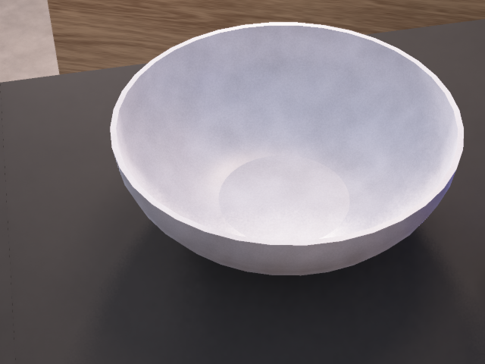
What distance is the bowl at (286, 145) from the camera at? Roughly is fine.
571 millimeters
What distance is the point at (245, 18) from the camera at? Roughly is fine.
1191 millimeters
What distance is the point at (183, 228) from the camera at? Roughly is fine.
452 millimeters
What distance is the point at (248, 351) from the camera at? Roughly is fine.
468 millimeters
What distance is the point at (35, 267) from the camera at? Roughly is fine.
509 millimeters
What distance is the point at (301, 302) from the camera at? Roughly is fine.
490 millimeters
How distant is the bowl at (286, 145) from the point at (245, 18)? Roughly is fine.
645 millimeters
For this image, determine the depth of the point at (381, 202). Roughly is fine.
531 millimeters
